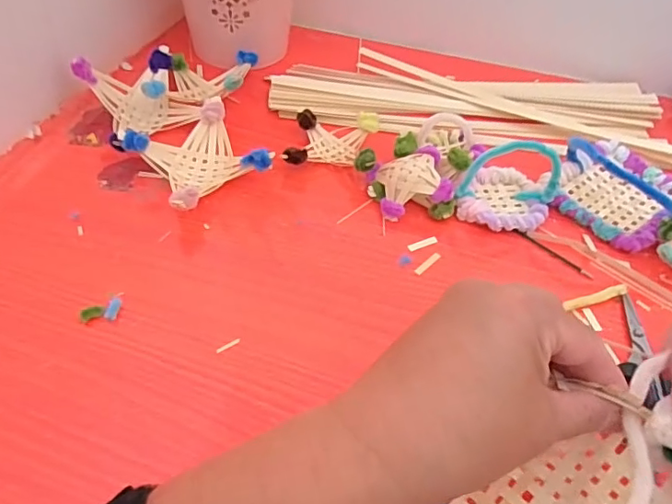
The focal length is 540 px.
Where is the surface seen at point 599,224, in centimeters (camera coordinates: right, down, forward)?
(19.5, -2.0, 40.0)

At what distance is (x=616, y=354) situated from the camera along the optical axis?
330 mm

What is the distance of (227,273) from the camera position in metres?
0.354

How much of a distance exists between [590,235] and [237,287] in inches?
10.14

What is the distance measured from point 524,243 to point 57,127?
0.381 metres

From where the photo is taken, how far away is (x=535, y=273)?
1.237 ft

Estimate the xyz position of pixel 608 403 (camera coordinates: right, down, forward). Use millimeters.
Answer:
(115, 64, 228)

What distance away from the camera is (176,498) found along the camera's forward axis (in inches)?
7.17

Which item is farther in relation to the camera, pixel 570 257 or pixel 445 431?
pixel 570 257

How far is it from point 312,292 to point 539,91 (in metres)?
0.327

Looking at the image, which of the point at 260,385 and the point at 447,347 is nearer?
the point at 447,347

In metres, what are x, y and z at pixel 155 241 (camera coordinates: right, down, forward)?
(-0.124, -0.007, 0.370)

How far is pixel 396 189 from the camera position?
393 mm

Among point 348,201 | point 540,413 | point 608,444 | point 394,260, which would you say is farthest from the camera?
point 348,201

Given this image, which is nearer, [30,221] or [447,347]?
[447,347]

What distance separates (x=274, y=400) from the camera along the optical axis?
29.7cm

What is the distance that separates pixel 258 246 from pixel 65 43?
486mm

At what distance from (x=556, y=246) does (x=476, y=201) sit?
65 millimetres

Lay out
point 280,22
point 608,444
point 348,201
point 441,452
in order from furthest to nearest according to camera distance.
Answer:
point 280,22 > point 348,201 > point 608,444 > point 441,452

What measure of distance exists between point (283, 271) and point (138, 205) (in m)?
0.124

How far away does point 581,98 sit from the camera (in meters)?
0.518

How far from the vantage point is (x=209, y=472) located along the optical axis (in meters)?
0.189

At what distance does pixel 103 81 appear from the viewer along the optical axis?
1.431 ft
